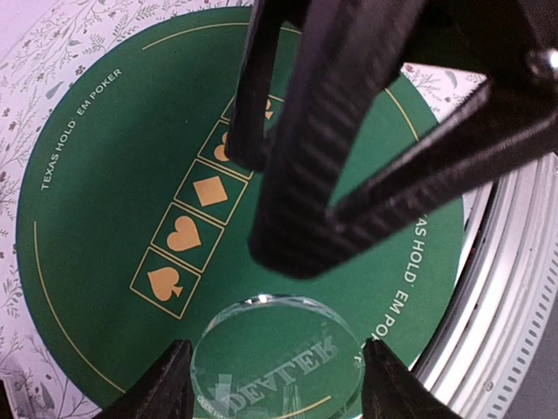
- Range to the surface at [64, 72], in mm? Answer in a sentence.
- In camera coordinates, the surface at [64, 72] has a depth of 302 mm.
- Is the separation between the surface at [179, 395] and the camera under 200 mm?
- yes
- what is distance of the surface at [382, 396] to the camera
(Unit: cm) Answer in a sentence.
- Looking through the camera, the surface at [382, 396] is about 7.2 cm away.
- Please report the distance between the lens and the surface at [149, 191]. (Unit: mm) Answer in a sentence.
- From the lens, the surface at [149, 191] is about 258 mm away.
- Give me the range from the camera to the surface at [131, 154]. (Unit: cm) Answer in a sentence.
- Relative to the camera, the surface at [131, 154] sits at a depth of 26.7 cm.
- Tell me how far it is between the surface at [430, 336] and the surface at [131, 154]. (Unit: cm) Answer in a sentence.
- Going straight from the surface at [430, 336] to the surface at [131, 154] covers 33.0 cm.
